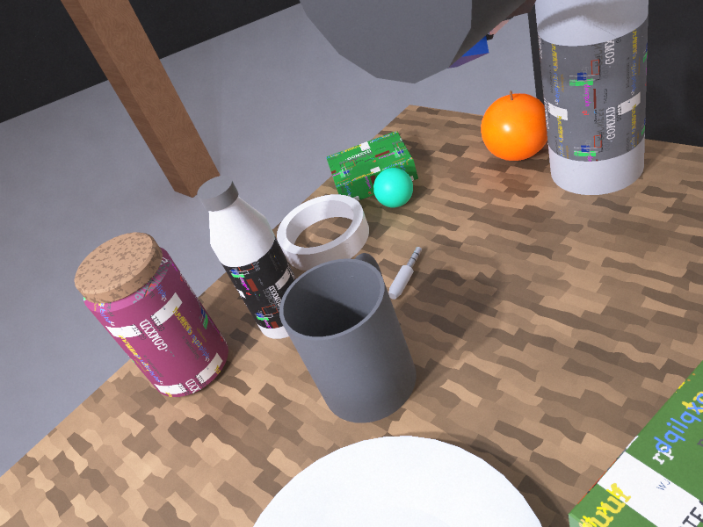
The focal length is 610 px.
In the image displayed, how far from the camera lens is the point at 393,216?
2.173 ft

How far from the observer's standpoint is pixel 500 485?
0.394 meters

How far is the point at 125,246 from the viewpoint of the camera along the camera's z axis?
0.503 m

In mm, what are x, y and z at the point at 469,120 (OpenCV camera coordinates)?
(146, -176, 757)

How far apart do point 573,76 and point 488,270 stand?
18.1 cm

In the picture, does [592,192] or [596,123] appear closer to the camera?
[596,123]

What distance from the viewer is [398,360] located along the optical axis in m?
0.462

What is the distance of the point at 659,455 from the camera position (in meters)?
0.231

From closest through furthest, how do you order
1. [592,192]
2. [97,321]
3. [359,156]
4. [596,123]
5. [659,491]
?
1. [659,491]
2. [596,123]
3. [592,192]
4. [359,156]
5. [97,321]

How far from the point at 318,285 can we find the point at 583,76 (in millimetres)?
284

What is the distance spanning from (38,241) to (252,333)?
2230 millimetres

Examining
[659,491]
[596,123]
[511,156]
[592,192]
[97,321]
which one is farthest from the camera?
[97,321]

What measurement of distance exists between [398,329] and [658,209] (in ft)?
0.919

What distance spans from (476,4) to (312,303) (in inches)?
12.42

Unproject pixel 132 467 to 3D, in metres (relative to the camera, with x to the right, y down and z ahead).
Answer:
(-0.185, 0.172, 0.517)

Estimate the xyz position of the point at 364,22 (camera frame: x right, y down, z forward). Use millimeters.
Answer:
(5, -95, 240)

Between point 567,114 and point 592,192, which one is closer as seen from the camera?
point 567,114

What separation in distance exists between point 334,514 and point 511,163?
417 millimetres

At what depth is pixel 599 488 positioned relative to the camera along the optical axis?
0.228 meters

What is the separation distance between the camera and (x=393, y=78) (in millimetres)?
251

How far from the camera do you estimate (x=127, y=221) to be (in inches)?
94.12

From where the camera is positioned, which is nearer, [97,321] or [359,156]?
[359,156]

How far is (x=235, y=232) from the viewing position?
500 millimetres
